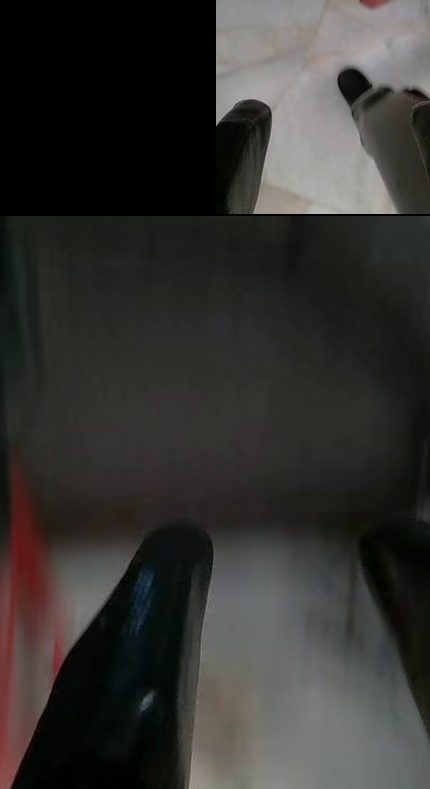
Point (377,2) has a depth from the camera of 556 millimetres.
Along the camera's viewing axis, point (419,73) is 621 millimetres out.
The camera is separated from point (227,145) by 68 millimetres.
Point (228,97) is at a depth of 667 millimetres.
